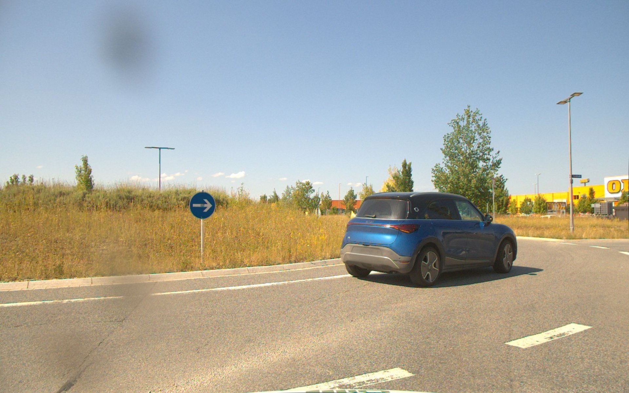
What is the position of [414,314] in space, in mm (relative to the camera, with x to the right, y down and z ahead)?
(1256, 1522, 6971)

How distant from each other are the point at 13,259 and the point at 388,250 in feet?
23.1

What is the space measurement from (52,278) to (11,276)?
0.78 metres

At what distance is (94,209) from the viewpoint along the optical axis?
50.9 feet

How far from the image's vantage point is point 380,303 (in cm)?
773

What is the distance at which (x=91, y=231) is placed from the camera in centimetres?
1379

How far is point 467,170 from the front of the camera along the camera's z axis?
49510 mm

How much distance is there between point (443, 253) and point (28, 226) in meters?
10.6

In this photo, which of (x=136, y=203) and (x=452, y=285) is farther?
(x=136, y=203)

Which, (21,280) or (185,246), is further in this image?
(185,246)

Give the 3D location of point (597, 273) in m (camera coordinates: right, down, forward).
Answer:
(5.63, 1.56, 10.72)

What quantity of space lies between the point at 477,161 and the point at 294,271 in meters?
46.5

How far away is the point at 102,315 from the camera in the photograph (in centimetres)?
694

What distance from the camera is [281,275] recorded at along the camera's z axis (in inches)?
414

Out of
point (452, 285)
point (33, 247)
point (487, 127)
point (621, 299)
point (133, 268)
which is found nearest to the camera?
point (621, 299)

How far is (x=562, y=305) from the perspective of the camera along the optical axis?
7413mm

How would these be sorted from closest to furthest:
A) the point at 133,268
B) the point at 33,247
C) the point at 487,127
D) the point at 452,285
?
the point at 452,285 < the point at 133,268 < the point at 33,247 < the point at 487,127

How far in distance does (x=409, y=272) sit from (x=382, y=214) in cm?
109

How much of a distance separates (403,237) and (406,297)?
113 centimetres

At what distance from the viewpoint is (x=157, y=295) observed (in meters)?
8.26

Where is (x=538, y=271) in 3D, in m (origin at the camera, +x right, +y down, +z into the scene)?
(4.65, 1.58, 11.25)

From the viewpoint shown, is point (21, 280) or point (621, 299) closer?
point (621, 299)

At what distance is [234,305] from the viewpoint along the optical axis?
25.1 feet
